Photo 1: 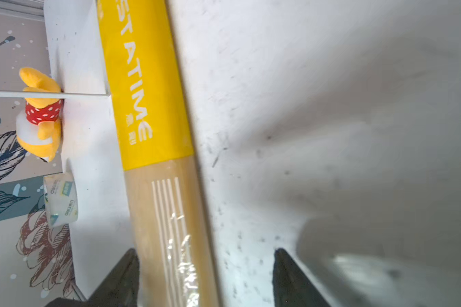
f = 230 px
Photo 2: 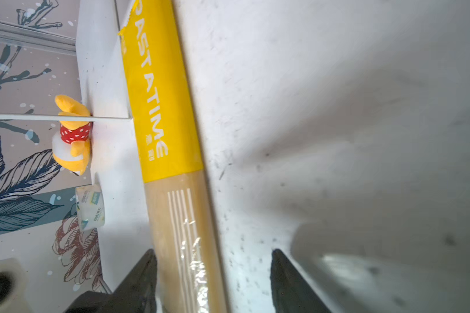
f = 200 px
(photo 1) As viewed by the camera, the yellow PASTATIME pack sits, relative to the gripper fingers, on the left.
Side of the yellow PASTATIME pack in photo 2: left.
